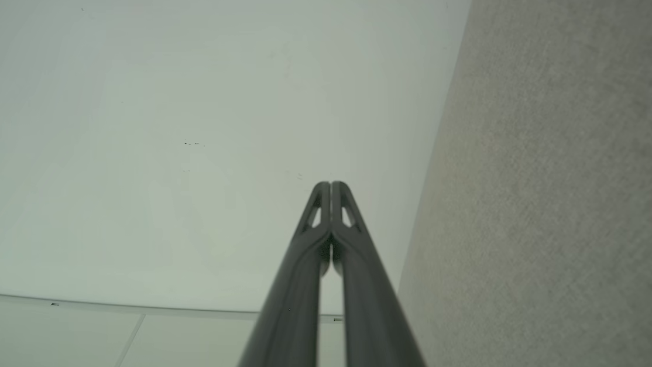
[request] Which is closest to the camera between the point at (422, 233) and the point at (592, 195)?
[reply] The point at (592, 195)
[request] Does the point at (583, 343) fall at a range of less than 40 centimeters from the camera?
[reply] Yes
[request] From this vantage point, how far off is the point at (281, 37)? Answer in cm.
[reply] Approx. 50.7 centimeters
[request] Which one is less deep in the scene, the point at (540, 89) or the point at (155, 233)?
[reply] The point at (540, 89)
[request] what is distance between the point at (155, 233) and the point at (422, 233)
Answer in cm.
[reply] Approx. 78.9 centimeters
